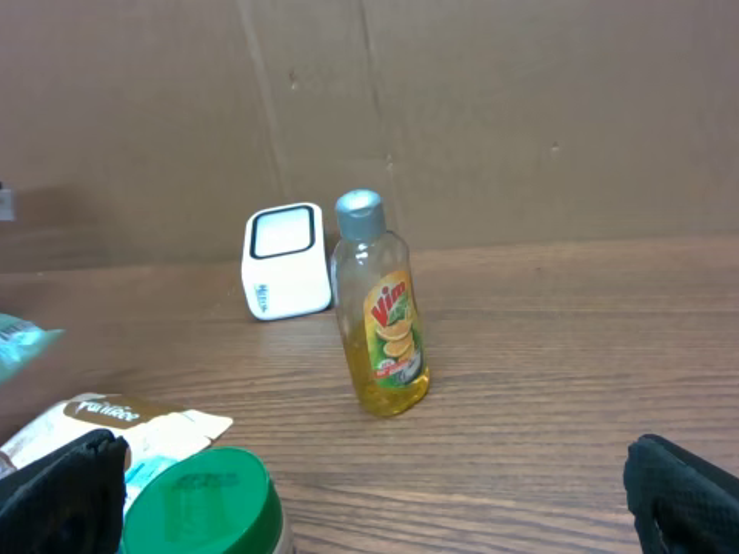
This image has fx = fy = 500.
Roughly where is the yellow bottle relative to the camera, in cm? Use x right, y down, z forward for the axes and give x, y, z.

(-0.5, 3.7, 34.2)

